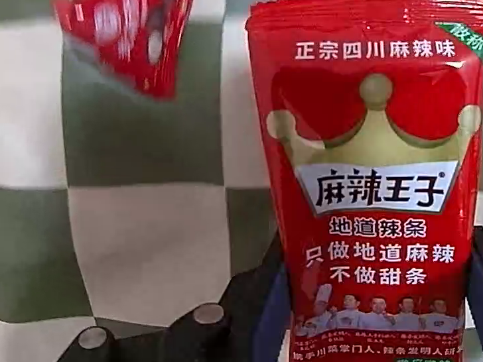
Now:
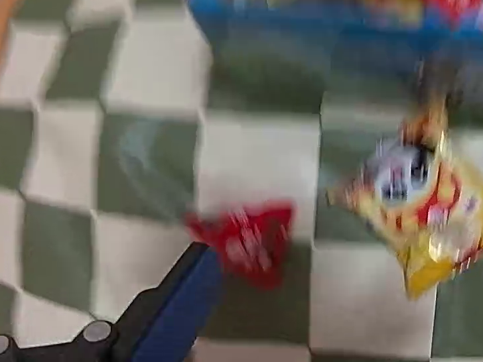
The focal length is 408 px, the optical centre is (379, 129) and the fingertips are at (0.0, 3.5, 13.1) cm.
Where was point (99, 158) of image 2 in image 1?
out of view
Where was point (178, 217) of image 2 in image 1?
[45, 9]
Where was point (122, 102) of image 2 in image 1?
out of view
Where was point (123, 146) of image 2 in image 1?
out of view
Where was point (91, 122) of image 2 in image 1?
out of view
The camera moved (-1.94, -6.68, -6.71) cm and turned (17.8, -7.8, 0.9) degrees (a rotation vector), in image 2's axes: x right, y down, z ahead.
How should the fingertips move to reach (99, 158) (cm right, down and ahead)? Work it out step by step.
In image 1: out of view, so can't triangulate
Estimated depth ≈ 23.4 cm
Right of the camera ≈ -19.3 cm
Down from the camera ≈ 2.0 cm
Offset = (right, down, depth) - fingertips = (-19.3, 2.0, 23.4) - (0.0, 3.5, 13.1) = (-19.3, -1.5, 10.3) cm
Would the fingertips close on that exact spot? no
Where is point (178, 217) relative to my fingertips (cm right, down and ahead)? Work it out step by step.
In image 1: (45, 9)
Lens distortion: too large to triangulate
Estimated depth ≈ 23.3 cm
Right of the camera ≈ -12.7 cm
Down from the camera ≈ 5.6 cm
Offset = (right, down, depth) - fingertips = (-12.7, 5.6, 23.3) - (0.0, 3.5, 13.1) = (-12.7, 2.1, 10.2) cm
Would the fingertips close on that exact spot? no
